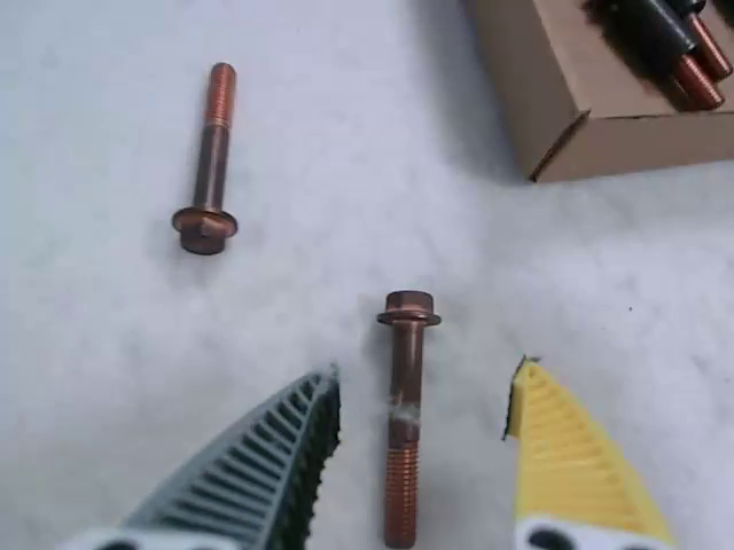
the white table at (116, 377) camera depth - 162 mm
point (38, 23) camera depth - 204 mm
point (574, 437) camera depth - 101 mm
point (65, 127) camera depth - 190 mm
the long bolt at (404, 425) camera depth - 157 mm
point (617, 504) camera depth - 84 mm
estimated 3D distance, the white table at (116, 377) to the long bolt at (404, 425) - 91 mm
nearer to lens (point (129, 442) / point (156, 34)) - point (129, 442)
